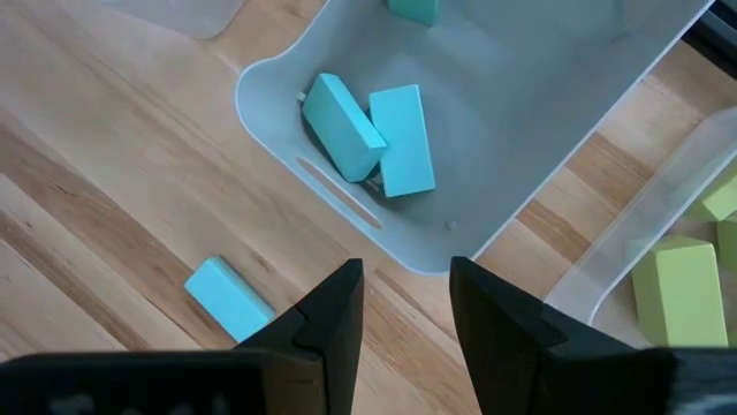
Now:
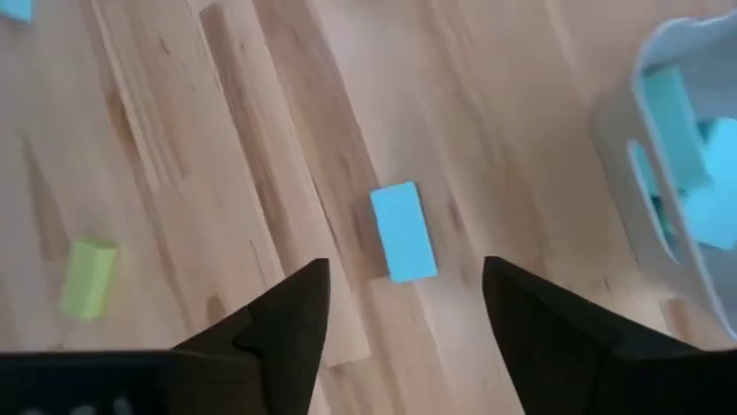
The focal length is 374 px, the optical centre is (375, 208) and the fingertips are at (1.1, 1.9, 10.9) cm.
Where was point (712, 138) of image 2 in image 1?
[370, 115]
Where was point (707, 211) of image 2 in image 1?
[399, 170]
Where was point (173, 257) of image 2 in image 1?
out of view
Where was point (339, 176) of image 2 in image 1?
[161, 282]
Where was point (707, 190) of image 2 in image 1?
[390, 155]
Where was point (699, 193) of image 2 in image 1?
[385, 160]
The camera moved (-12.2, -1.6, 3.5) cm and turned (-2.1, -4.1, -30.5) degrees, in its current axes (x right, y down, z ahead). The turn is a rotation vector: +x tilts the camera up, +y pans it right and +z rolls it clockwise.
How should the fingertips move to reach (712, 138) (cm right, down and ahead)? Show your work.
Match in image 1: (370, 115)
Lens distortion: small
Corrected for the turn = (370, 115) rotated by (2.1, 4.1, 30.5) degrees = (448, 118)
Shift in x = 448 − 712 = -264 px
Pixels from centre = 448 − 375 = 73 px
Depth = (focal length × move right − pixels from centre × move ahead) / shift = (374 × (-12.2) − 73 × 3.5) / (-264) = (-4562.8 − 255.5) / (-264) = -4818.3 / (-264) = 18.3 cm
Right of the camera ≈ 16.7 cm
Down from the camera ≈ -3.5 cm
From the fingertips = (right, down, depth) − fingertips = (16.7, -3.5, 18.3) − (1.1, 1.9, 10.9) = (15.6, -5.4, 7.4) cm
Between the fingers? no
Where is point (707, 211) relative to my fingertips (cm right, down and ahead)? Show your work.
Match in image 1: (399, 170)
Lens distortion: small
Corrected for the turn = (399, 170) rotated by (2.1, 4.1, 30.5) degrees = (445, 181)
Shift in x = 445 − 707 = -262 px
Pixels from centre = 445 − 375 = 70 px
Depth = (focal length × move right − pixels from centre × move ahead) / shift = (374 × (-12.2) − 70 × 3.5) / (-262) = (-4562.8 − 245) / (-262) = -4807.8 / (-262) = 18.4 cm
Right of the camera ≈ 16.6 cm
Down from the camera ≈ 0.1 cm
From the fingertips = (right, down, depth) − fingertips = (16.6, 0.1, 18.4) − (1.1, 1.9, 10.9) = (15.5, -1.8, 7.5) cm
Between the fingers? no
